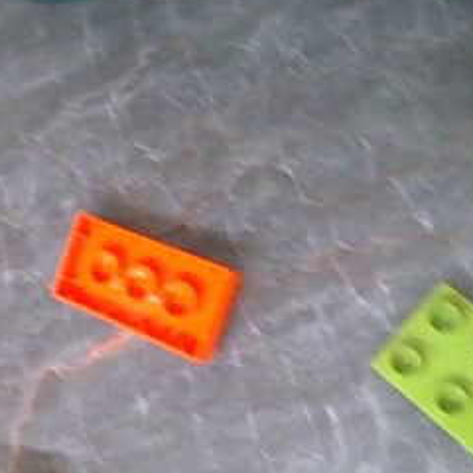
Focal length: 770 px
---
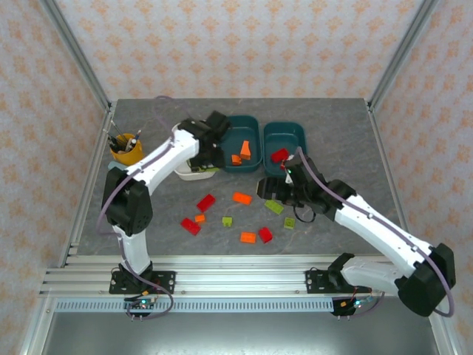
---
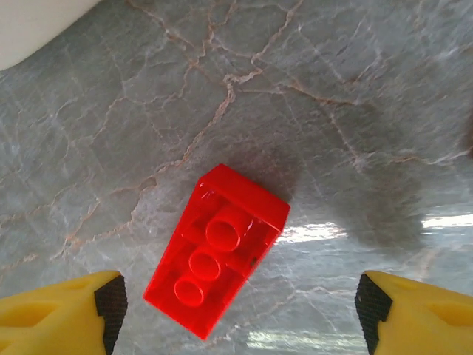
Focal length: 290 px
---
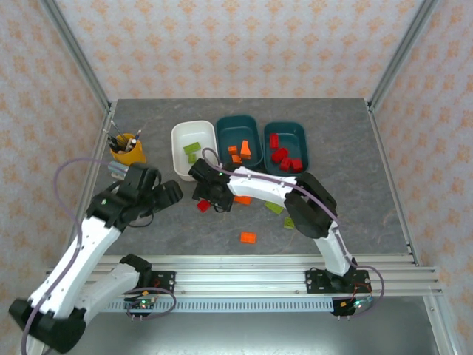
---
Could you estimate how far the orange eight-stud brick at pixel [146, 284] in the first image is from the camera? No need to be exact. The orange eight-stud brick at pixel [146, 284] in the first image sits about 0.27m away.
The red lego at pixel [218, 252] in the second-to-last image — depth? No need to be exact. Somewhere near 0.10m.
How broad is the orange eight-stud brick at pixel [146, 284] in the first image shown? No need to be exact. 0.03m, roughly.
